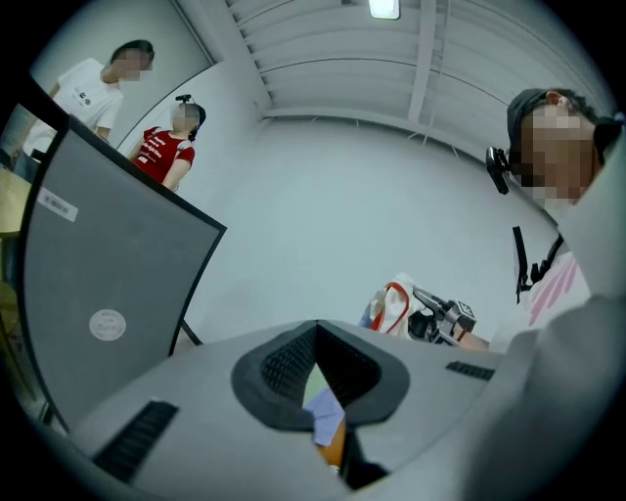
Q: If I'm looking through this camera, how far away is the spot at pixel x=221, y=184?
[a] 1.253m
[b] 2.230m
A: a
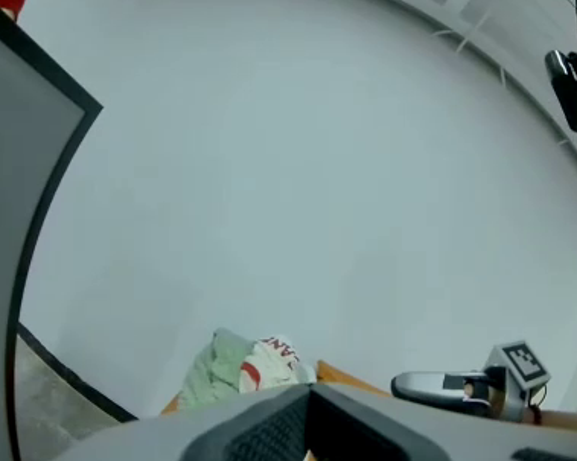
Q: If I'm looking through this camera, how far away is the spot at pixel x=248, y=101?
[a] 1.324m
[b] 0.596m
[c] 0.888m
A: c
